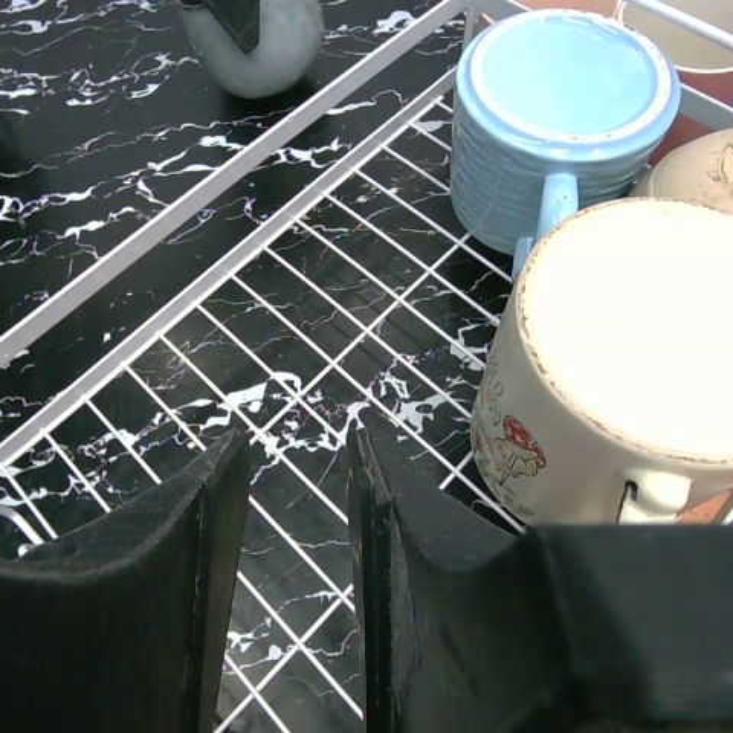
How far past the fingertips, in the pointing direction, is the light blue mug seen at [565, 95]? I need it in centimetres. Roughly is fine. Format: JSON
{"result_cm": 19}

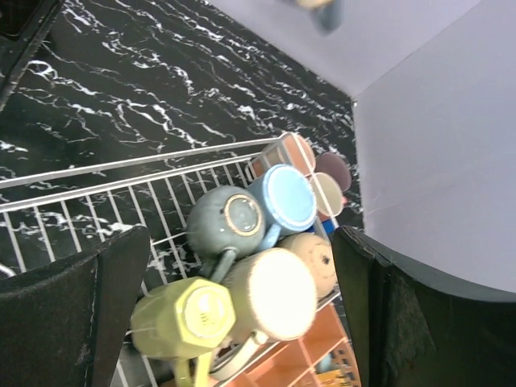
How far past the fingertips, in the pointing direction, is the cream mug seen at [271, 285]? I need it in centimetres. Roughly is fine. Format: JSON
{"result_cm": 6}

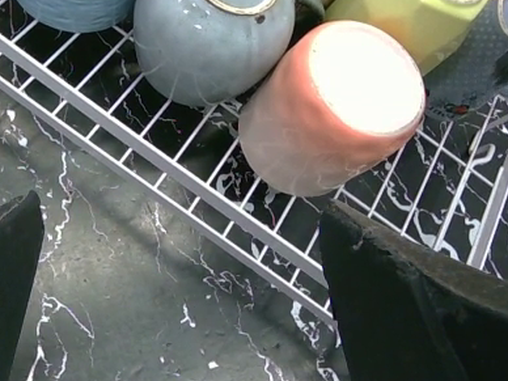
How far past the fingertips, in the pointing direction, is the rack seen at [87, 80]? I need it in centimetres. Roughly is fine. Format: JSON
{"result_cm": 20}

